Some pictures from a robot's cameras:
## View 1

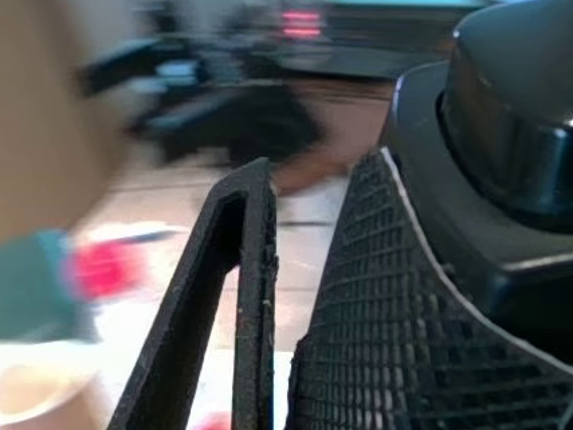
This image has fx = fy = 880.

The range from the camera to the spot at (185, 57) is 1.4 m.
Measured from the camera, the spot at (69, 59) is 3.2 m away.
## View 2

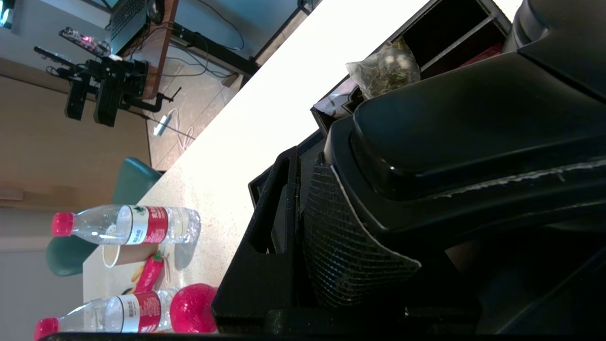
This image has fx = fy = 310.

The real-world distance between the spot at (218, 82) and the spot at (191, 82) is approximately 0.3 m.
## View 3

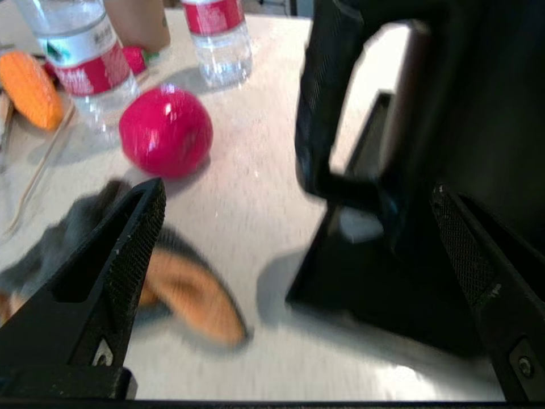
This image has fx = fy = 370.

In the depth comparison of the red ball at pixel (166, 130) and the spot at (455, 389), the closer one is the spot at (455, 389).
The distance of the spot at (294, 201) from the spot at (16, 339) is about 0.3 m.
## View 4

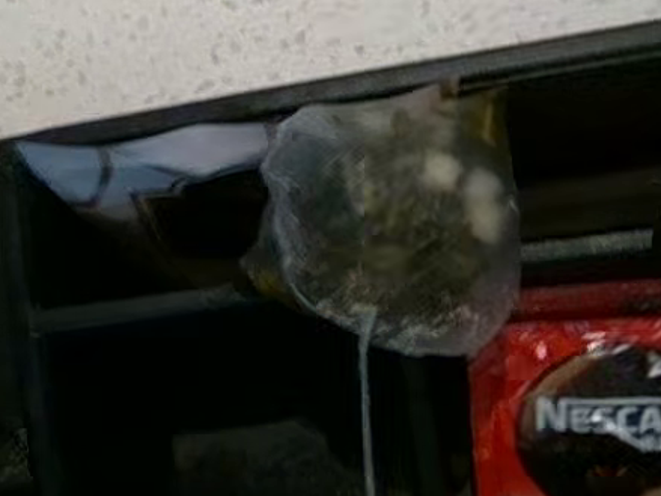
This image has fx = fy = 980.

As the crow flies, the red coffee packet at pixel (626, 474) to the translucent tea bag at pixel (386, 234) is 0.1 m.
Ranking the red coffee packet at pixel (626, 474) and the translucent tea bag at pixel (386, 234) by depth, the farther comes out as the red coffee packet.
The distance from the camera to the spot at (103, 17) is 0.3 m.
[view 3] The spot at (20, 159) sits 0.4 m from the camera.
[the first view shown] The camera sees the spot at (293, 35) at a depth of 1.1 m.
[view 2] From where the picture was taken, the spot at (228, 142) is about 0.6 m away.
